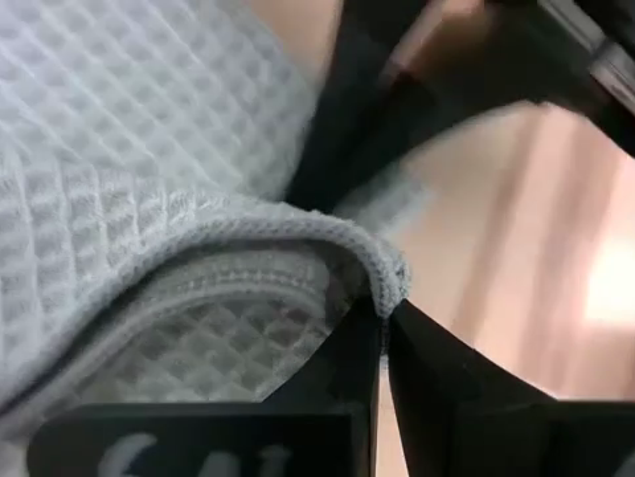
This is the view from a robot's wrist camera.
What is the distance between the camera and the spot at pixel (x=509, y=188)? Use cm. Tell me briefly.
The spot at pixel (x=509, y=188) appears at a camera distance of 16.3 cm.
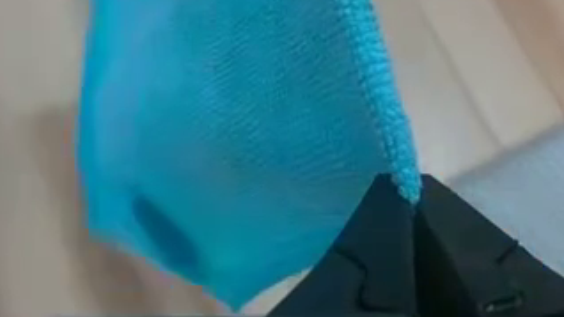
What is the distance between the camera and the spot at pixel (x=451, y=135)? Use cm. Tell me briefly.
The spot at pixel (x=451, y=135) appears at a camera distance of 30.6 cm.
